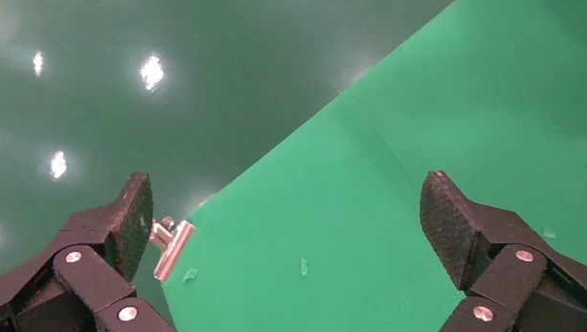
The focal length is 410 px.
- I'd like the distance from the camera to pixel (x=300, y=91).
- Somewhere near 393 mm.
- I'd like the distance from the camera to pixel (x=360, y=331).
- Somewhere near 309 mm.
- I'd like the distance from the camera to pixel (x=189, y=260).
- Somewhere near 389 mm.
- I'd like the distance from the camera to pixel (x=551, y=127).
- Somewhere near 292 mm.
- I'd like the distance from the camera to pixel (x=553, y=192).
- Somewhere near 285 mm.
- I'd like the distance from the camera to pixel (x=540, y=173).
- Somewhere near 289 mm.
